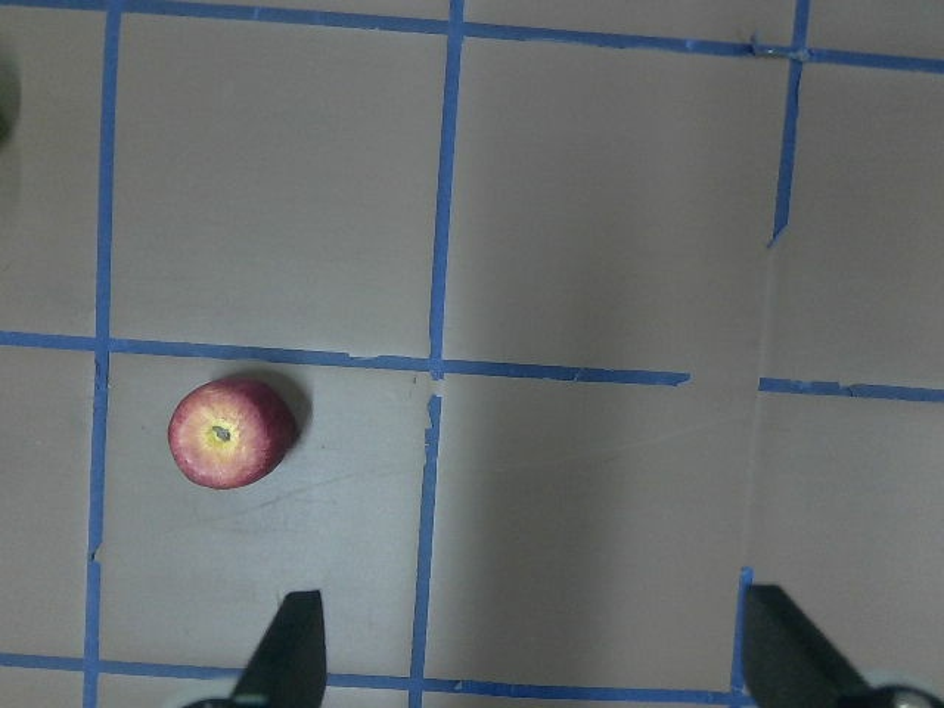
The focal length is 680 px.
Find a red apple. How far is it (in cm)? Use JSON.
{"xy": [230, 431], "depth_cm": 43.9}
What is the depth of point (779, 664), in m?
0.127
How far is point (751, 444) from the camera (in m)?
0.502
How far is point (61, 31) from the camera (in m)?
0.474
